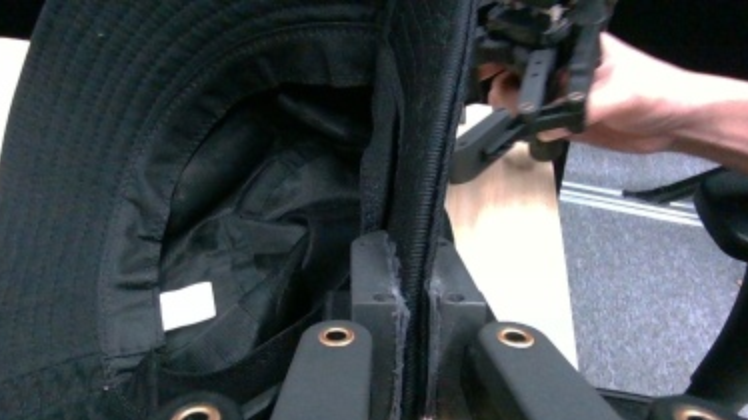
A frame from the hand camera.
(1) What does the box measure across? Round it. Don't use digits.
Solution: no box visible
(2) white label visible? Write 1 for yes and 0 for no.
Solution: 1
